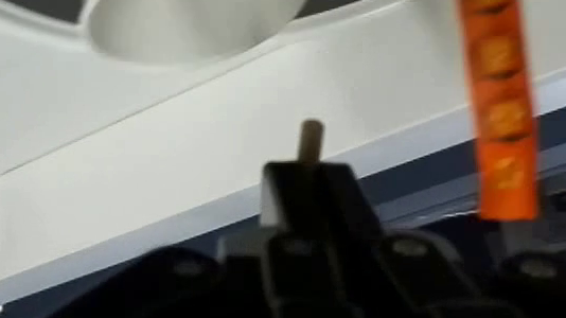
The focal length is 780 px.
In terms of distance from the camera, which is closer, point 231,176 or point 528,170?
point 528,170

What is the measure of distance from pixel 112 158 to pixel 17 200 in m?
0.120

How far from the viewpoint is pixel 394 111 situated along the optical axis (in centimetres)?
61.7

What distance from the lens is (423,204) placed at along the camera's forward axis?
905mm

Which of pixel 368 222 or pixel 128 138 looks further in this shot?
pixel 128 138

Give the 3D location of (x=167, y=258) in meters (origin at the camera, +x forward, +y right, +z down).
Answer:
(0.120, -0.018, 0.015)

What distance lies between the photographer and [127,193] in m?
0.703

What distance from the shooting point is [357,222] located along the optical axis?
14.4cm

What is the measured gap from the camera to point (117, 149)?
0.714m

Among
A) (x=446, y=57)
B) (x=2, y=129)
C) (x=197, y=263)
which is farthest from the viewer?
(x=2, y=129)

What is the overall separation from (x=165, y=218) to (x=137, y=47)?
380mm

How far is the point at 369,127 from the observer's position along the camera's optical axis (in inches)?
24.56

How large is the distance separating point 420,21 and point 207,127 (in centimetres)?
19.8

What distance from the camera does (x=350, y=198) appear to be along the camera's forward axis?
153 millimetres

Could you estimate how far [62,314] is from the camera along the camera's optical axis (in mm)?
106

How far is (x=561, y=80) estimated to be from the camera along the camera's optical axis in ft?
1.975

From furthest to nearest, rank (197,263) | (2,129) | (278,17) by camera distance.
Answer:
1. (2,129)
2. (278,17)
3. (197,263)

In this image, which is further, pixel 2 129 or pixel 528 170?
pixel 2 129

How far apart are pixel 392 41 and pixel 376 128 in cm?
6.9

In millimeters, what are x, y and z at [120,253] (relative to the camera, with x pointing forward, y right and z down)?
(755, -160, 94)

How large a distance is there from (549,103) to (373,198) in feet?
0.793

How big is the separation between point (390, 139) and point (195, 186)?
0.171 m

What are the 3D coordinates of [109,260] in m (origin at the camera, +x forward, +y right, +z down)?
(0.763, -0.173, 0.101)
